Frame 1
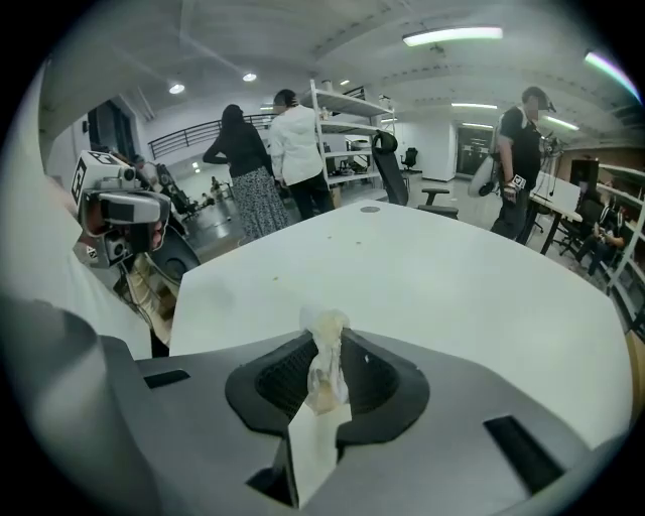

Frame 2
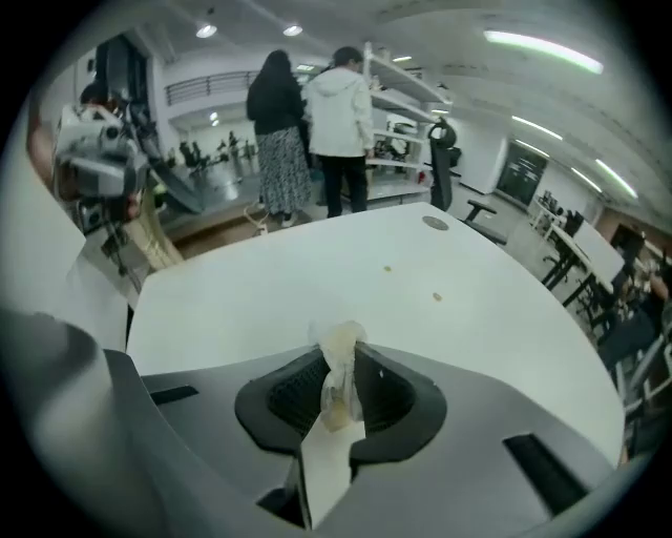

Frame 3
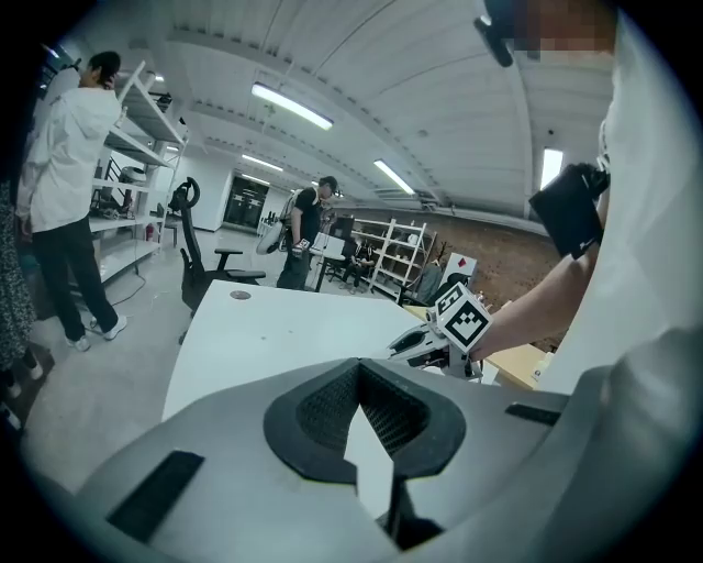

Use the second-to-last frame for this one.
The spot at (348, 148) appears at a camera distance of 111.8 centimetres.
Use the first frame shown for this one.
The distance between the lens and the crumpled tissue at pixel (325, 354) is 9.8 centimetres.
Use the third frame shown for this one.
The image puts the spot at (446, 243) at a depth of 375.9 centimetres.
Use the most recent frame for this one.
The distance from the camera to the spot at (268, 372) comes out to 22.7 centimetres.
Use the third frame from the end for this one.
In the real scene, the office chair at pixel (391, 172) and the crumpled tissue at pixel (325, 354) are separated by 119.9 centimetres, point to point.
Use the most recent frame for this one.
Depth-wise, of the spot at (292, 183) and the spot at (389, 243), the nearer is the spot at (389, 243).
